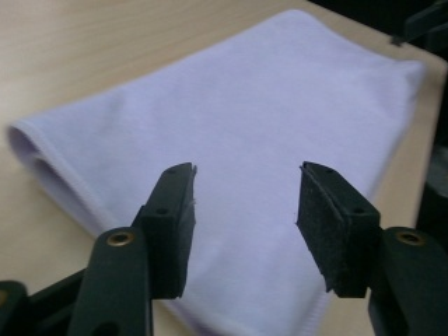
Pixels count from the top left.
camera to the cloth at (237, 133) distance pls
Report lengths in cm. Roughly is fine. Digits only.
27
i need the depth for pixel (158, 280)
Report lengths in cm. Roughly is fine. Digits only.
7
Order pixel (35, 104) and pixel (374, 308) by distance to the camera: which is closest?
pixel (374, 308)
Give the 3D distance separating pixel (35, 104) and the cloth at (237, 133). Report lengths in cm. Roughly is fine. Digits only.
17
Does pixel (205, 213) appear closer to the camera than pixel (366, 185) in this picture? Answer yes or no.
Yes.
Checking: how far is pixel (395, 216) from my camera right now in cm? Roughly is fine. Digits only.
24
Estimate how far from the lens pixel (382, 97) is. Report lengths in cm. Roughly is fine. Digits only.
36
